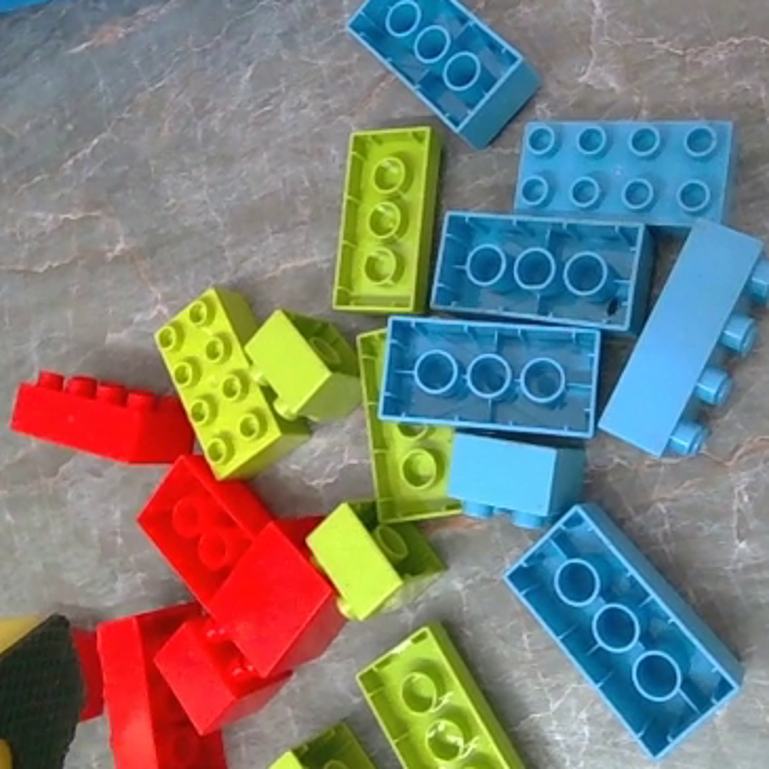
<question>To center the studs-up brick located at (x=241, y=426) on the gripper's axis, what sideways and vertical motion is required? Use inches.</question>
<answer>3.2 in to the left / 3.1 in down.</answer>
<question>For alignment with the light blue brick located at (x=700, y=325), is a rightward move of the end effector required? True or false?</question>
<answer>True.</answer>
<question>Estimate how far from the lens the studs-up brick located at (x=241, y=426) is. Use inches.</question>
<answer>Approx. 11.3 in.</answer>
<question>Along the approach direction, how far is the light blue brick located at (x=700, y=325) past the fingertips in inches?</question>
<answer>Approx. 5.1 in.</answer>
